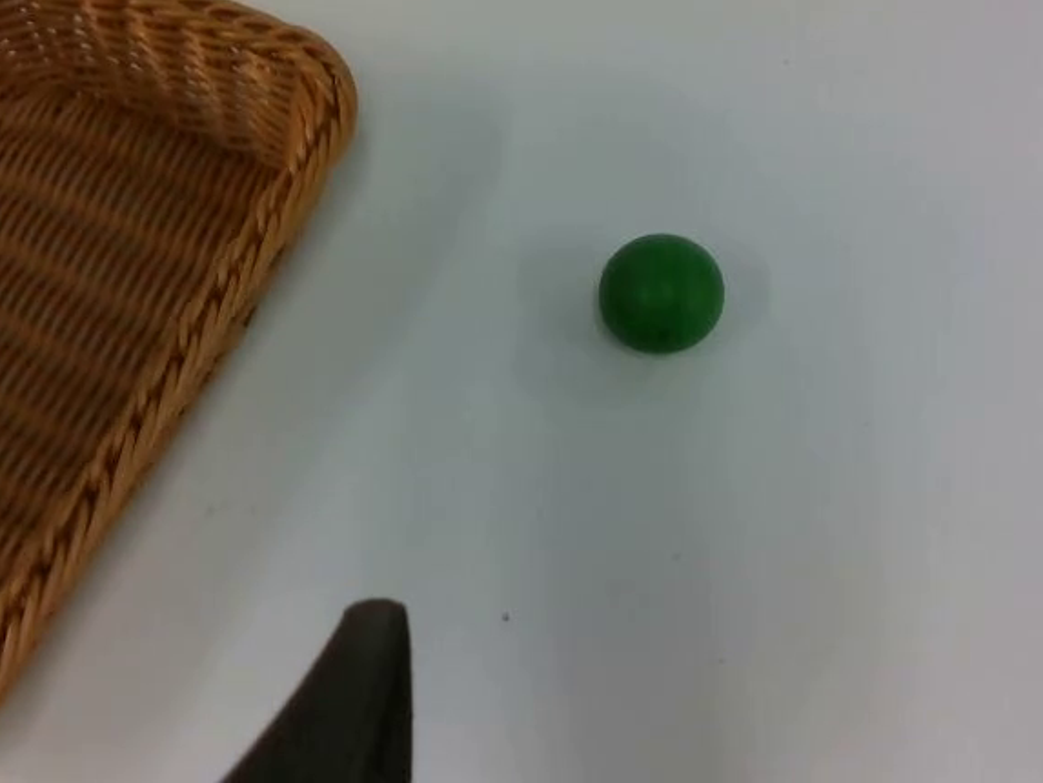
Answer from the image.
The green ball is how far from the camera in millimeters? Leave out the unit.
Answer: 383
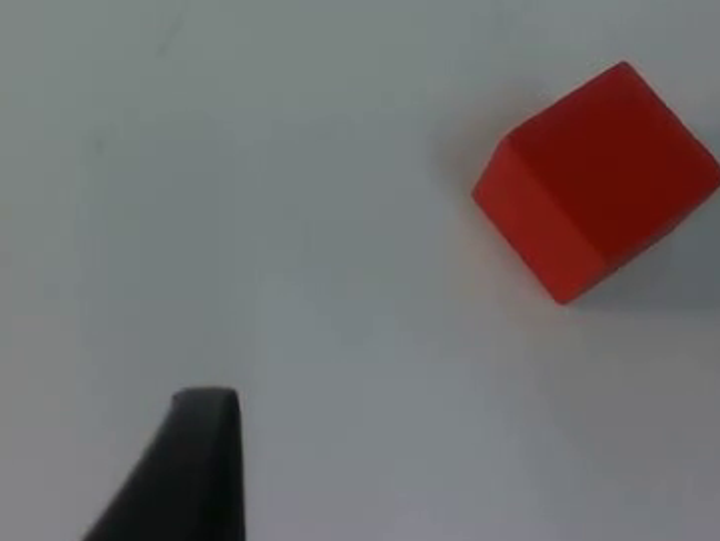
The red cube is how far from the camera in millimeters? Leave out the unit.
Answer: 363
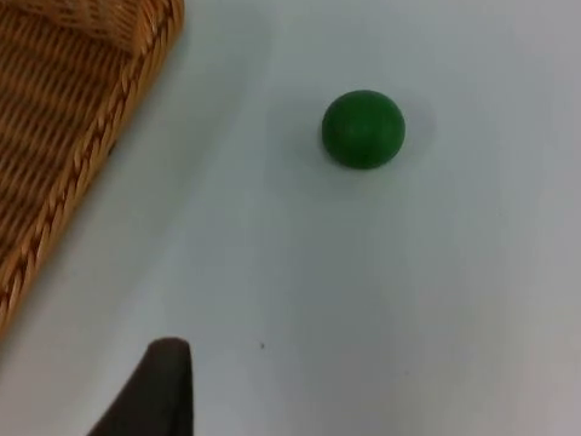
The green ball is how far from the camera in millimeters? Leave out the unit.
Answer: 382
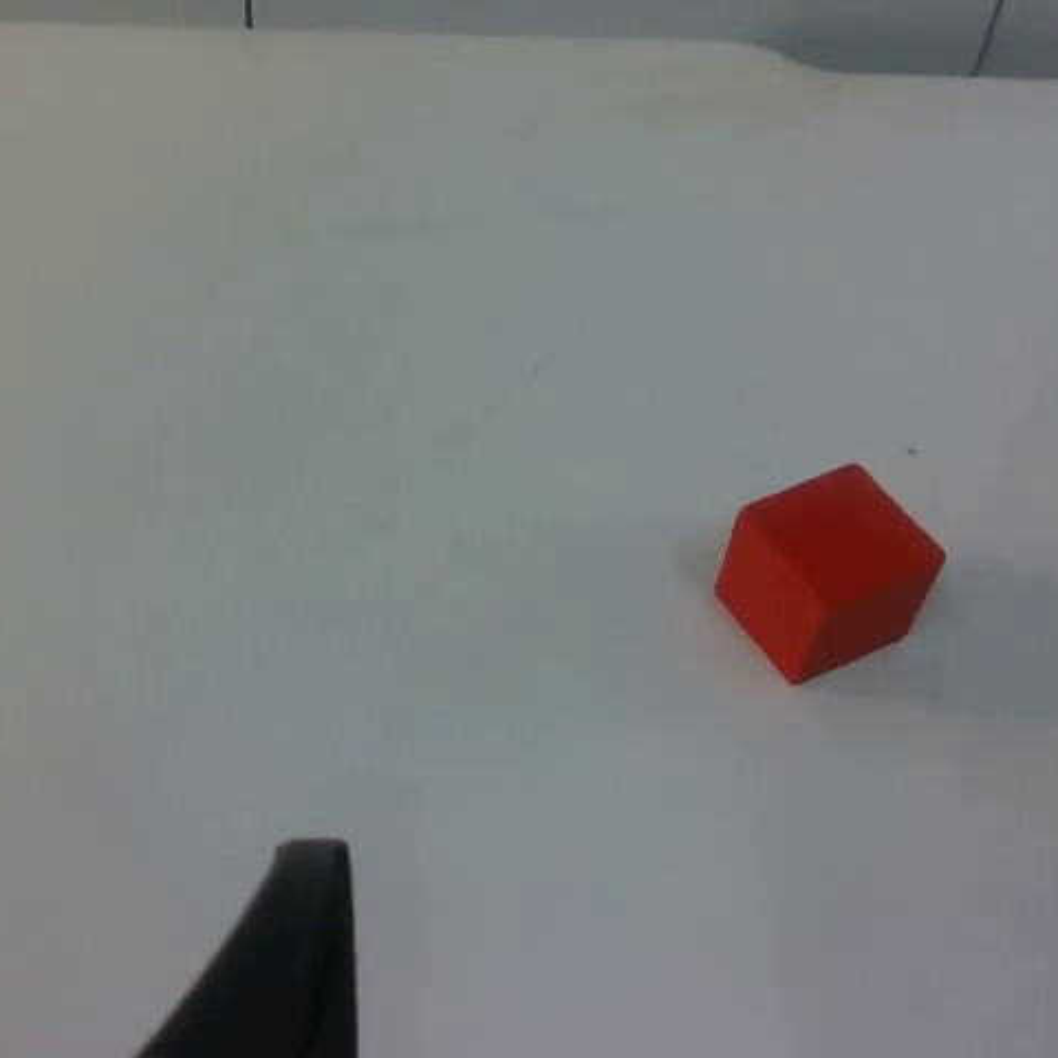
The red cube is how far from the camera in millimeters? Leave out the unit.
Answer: 444
